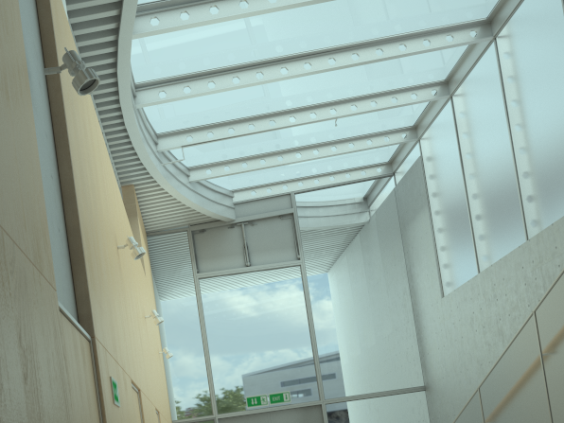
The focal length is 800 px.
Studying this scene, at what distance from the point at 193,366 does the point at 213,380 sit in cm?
45

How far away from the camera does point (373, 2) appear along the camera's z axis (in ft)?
32.2

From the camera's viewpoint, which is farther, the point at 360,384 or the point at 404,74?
the point at 360,384

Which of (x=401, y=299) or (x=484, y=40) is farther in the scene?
(x=401, y=299)

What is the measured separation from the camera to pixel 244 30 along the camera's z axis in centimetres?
968

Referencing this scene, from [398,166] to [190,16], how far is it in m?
7.47

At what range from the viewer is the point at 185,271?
14925 mm

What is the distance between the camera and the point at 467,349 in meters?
12.4

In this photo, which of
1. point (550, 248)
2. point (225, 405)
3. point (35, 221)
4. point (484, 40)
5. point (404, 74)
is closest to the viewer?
point (35, 221)

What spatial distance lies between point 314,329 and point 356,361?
0.97 meters

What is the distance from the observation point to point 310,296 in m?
15.0

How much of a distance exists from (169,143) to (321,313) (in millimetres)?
4689

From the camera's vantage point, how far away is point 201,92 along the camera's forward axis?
34.0ft

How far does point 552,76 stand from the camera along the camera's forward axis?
9494mm

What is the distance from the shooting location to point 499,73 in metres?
10.9

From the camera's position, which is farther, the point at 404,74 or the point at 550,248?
the point at 404,74

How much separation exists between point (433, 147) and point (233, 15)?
5.61 meters

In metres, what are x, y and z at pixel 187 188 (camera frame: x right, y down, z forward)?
(-1.53, -0.34, 13.49)

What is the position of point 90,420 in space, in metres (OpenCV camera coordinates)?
(-0.84, 0.90, 3.39)

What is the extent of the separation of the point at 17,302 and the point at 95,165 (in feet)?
11.5

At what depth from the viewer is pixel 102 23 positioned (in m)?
7.78

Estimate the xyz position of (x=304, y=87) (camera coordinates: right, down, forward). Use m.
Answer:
(0.28, -1.58, 11.59)

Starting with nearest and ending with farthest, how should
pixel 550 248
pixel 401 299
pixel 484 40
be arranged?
pixel 550 248, pixel 484 40, pixel 401 299
